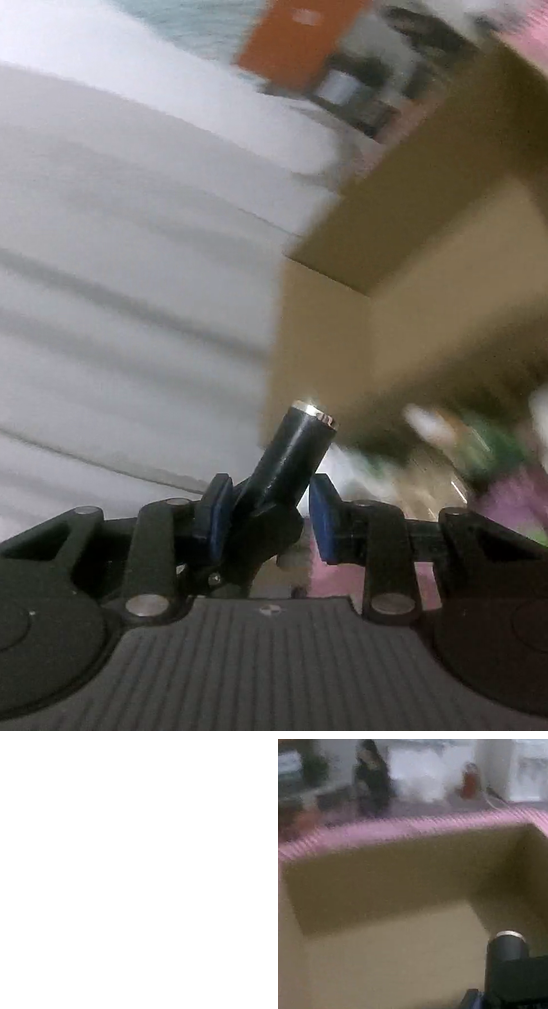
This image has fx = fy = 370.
Q: For this photo, is the spot at x=404, y=793 or the spot at x=415, y=980 closer to the camera?
A. the spot at x=404, y=793 B. the spot at x=415, y=980
A: B
Q: Can you estimate how far the open cardboard box @ x=390, y=934 is from the spot at x=334, y=867?
A. 2.5 centimeters B. 10.6 centimeters C. 5.1 centimeters
A: B
Q: So how far away from us is the open cardboard box @ x=390, y=934 in this picture?
A. 20.3 centimeters B. 43.9 centimeters C. 9.4 centimeters D. 4.4 centimeters
A: B
